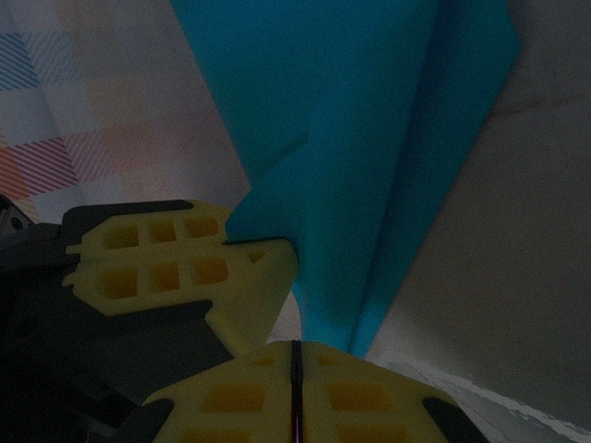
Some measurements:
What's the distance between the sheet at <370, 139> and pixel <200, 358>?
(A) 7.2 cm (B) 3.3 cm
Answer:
(A)
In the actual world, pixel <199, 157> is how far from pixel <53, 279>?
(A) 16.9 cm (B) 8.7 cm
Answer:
(B)
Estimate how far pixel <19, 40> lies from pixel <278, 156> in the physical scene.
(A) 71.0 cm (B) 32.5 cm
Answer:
(A)
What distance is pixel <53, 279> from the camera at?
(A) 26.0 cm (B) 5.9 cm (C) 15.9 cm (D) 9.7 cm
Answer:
(D)
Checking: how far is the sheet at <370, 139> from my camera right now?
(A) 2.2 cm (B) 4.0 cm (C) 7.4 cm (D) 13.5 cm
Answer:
(C)
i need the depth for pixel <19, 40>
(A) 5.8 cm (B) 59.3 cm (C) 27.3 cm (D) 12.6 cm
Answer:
(B)
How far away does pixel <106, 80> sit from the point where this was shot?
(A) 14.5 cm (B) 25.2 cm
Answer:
(B)
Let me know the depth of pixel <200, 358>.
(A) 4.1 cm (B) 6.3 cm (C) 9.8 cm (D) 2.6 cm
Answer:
(C)
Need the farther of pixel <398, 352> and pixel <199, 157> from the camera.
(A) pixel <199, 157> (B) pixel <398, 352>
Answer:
(A)
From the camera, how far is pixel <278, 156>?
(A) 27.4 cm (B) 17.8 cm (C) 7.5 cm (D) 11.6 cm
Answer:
(D)
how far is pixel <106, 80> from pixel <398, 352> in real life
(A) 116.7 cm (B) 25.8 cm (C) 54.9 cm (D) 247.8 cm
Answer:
(B)
